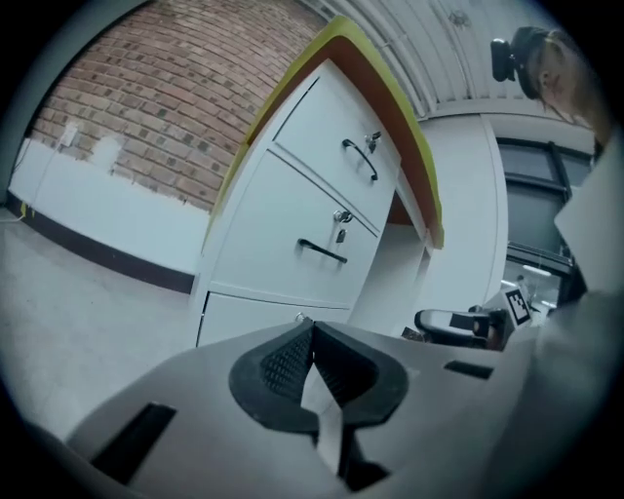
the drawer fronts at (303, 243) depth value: 20.8 cm
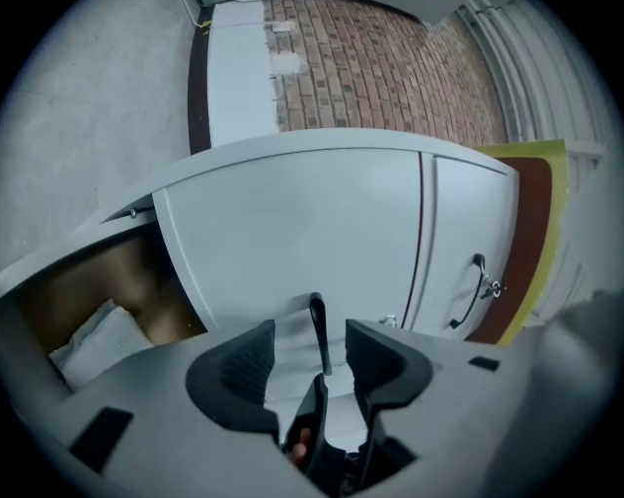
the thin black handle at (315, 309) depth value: 11.3 cm
